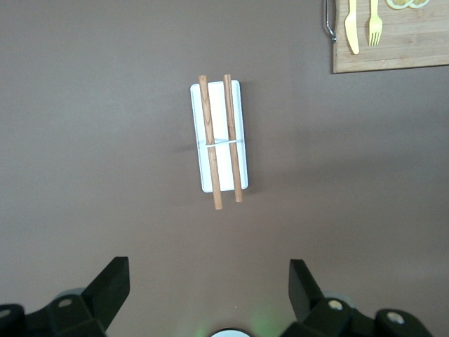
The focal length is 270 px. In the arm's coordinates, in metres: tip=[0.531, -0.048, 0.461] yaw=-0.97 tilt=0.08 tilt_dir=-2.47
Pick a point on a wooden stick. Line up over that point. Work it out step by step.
Wooden stick: at (203, 78)
Going straight down, the gripper lands at: (220, 168)
Error right in the picture ≈ -0.023 m
Error up in the picture ≈ 0.168 m
Picture right, in the arm's axes = (cos(yaw), sin(yaw)) = (cos(-0.97), sin(-0.97)) = (0.565, -0.825)
Picture up, in the arm's axes = (-sin(yaw), cos(yaw)) = (0.825, 0.565)
Move = error right × picture right + error up × picture up = -0.023 × (0.565, -0.825) + 0.168 × (0.825, 0.565) = (0.126, 0.114) m
Target = tip + move = (0.531, -0.048) + (0.126, 0.114) = (0.657, 0.066) m
Length of the move = √(0.126² + 0.114²) = 0.170 m
Already lined up (within 0.02 m)? 0.170 ≥ 0.02, so no
